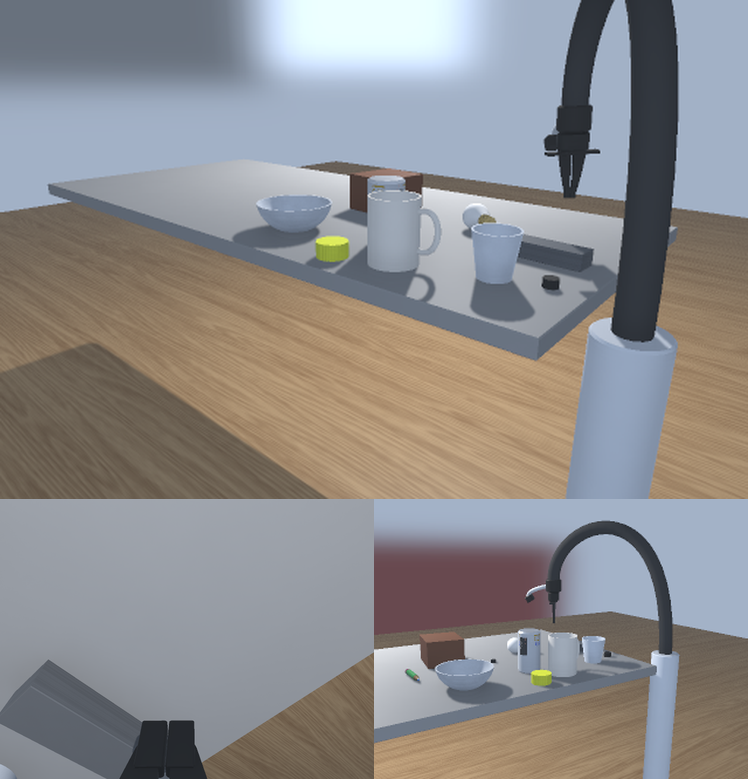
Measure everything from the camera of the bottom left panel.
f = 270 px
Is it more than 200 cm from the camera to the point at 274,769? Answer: no
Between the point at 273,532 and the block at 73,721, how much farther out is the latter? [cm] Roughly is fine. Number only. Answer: 3
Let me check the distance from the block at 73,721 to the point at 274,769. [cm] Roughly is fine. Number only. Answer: 167
